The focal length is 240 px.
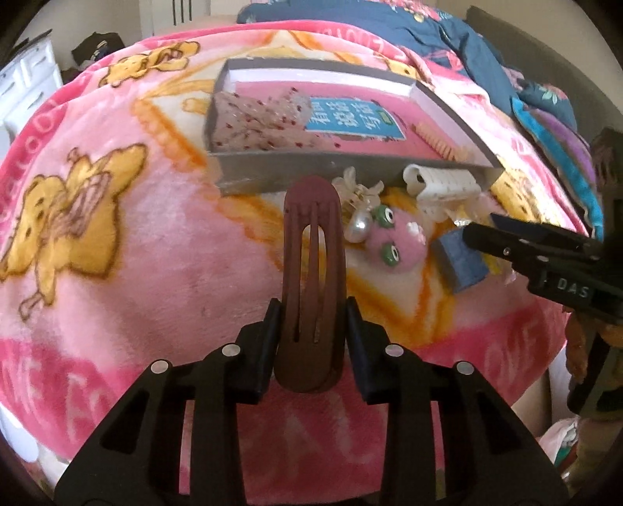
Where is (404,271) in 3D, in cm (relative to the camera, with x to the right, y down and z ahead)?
(6.3, 1.6, 15.3)

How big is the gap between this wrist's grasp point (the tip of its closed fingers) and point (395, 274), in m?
0.06

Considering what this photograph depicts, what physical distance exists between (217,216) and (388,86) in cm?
34.5

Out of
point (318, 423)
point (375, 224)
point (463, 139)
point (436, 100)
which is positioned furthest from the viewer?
point (436, 100)

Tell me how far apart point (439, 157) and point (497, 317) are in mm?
187

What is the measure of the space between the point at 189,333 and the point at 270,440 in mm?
71

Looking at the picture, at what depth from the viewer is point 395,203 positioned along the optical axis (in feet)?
0.60

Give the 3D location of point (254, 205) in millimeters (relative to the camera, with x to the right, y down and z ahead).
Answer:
(-40, -30, 163)

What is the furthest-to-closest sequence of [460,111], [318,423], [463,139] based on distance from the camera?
[460,111] > [463,139] > [318,423]

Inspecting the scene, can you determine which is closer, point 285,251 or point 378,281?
point 285,251

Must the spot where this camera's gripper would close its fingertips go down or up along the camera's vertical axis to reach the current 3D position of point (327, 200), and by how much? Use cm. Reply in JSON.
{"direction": "up", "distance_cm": 6.0}

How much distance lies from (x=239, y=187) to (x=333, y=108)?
16.5cm

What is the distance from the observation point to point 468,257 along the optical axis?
0.469 feet

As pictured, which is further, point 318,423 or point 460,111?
point 460,111

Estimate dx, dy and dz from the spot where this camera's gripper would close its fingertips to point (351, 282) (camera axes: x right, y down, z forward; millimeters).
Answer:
(24, -14, 13)

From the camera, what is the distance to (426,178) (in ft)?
0.51

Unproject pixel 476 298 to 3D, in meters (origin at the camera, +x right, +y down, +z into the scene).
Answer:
(0.129, 0.039, 0.153)

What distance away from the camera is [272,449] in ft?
0.29

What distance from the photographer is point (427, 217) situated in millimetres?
182

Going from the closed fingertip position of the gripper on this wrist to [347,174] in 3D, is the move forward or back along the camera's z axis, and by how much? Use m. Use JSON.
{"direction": "forward", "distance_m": 0.023}

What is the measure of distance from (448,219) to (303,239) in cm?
13.5

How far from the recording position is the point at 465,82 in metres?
0.41

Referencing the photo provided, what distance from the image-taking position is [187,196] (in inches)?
6.28

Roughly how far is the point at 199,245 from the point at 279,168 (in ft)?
0.24

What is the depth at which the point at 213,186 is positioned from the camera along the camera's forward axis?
0.17 m

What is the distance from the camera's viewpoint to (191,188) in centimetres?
16.4

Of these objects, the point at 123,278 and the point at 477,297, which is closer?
the point at 123,278
